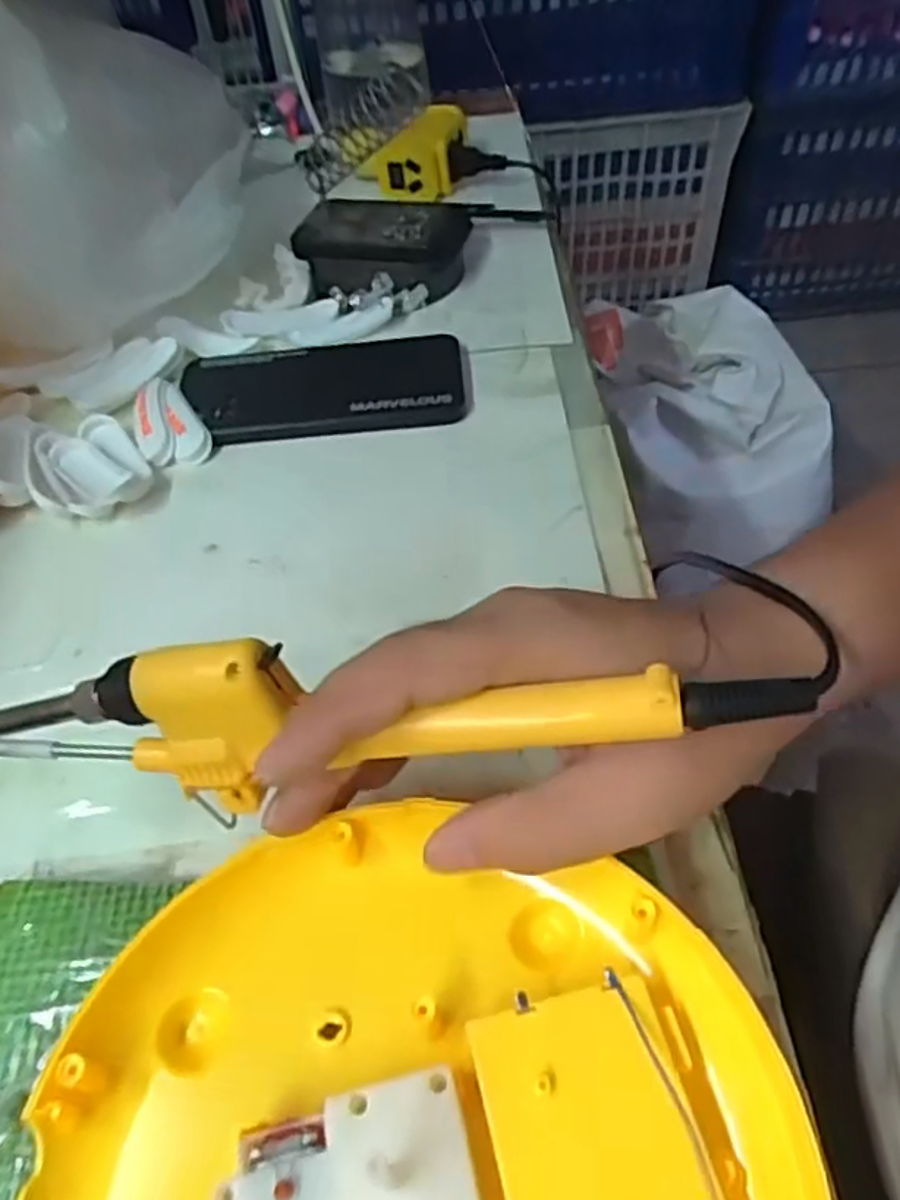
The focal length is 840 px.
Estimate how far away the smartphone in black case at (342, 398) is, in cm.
46.5
